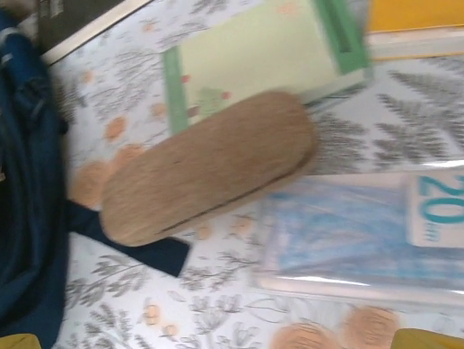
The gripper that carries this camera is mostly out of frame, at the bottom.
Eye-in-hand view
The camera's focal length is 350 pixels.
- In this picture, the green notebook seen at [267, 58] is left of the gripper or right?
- Right for the green notebook seen at [267, 58].
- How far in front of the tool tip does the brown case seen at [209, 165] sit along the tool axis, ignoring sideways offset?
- The brown case seen at [209, 165] is 14.1 cm ahead.
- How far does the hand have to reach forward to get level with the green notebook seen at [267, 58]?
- Approximately 22.0 cm.
